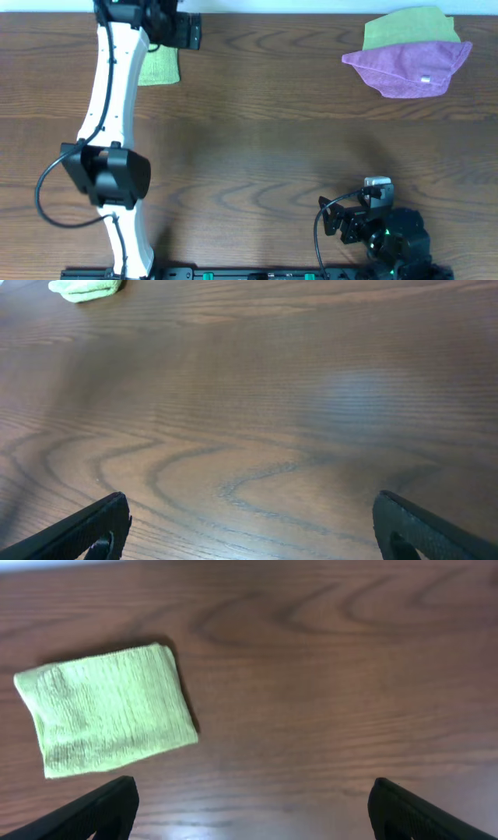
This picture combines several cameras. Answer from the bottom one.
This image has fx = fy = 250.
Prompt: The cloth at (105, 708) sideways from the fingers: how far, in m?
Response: left 0.159

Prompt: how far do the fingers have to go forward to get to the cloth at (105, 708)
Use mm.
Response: 172

